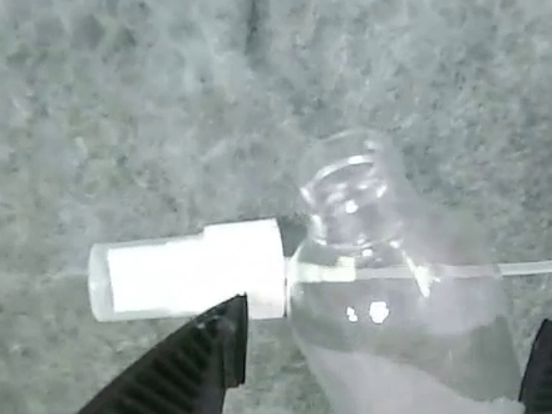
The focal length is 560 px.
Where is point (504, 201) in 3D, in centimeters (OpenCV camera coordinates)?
(6.0, -0.2, 14.6)

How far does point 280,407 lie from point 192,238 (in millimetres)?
63

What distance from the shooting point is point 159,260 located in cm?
13.8

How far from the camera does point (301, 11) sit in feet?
0.424

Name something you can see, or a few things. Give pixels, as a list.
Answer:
- uncapped bottle (419, 390)

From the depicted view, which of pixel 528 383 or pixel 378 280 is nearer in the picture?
pixel 528 383

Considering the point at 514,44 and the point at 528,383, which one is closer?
the point at 528,383

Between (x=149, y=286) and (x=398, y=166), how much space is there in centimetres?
6.8

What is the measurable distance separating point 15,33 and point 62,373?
9.1cm

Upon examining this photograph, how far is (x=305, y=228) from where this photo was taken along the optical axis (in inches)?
5.69

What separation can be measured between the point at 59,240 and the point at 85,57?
4.7cm

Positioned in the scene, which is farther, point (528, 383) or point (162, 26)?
point (162, 26)

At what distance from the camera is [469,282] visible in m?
0.146

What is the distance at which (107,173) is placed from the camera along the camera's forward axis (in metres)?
0.142

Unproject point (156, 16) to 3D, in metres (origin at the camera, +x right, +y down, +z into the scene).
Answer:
(-0.027, -0.042, 0.130)

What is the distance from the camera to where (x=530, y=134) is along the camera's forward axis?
14.0 centimetres

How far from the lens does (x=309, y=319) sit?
0.139 metres

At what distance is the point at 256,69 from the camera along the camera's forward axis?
13.4 centimetres
